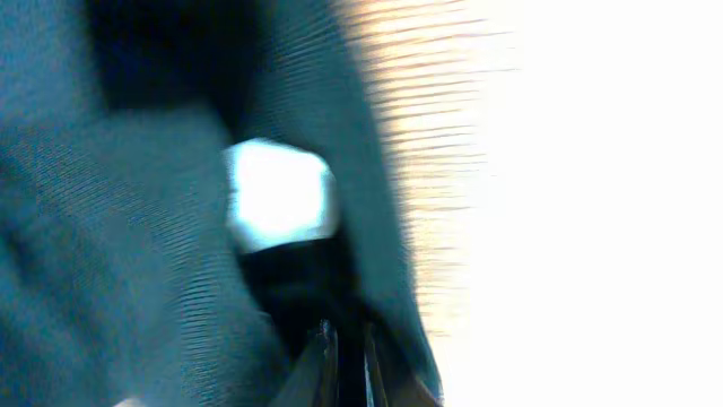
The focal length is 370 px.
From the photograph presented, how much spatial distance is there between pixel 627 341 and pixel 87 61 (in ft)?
0.687

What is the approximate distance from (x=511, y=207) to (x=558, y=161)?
2.0 centimetres

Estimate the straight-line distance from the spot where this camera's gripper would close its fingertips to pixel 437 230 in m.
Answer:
0.049

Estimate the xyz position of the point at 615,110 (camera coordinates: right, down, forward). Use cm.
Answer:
(7.4, -2.6, 10.4)

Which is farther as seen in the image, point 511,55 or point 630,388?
point 630,388

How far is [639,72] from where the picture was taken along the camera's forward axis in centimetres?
10.0

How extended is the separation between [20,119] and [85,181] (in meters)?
0.028

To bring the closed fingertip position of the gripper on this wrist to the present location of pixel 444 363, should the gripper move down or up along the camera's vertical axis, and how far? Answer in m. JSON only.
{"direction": "down", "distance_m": 0.030}

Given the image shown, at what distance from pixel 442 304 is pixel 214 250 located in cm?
8.9

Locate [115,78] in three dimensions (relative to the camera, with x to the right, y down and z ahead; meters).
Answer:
(-0.080, -0.041, 0.121)

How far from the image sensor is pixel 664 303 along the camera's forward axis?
0.402 ft

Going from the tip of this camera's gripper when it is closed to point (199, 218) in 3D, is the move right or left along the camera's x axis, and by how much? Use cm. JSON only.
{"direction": "left", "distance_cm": 5.9}

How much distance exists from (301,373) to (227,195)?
82mm

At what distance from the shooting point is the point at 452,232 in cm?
12.6

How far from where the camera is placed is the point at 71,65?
12.0 centimetres

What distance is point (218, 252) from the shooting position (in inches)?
5.47

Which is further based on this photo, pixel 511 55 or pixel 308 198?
pixel 308 198

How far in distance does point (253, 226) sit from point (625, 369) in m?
0.147

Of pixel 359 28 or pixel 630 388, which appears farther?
pixel 630 388

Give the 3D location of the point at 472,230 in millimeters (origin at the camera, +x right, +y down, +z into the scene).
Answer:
(39, 9, 124)

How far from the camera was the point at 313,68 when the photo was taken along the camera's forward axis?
0.367ft

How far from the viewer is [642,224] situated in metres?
0.114

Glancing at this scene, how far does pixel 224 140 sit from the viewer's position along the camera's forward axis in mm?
124

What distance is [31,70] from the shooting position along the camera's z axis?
0.121 m

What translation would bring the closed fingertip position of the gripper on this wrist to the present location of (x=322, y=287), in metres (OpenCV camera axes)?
(-0.013, -0.004, 0.039)
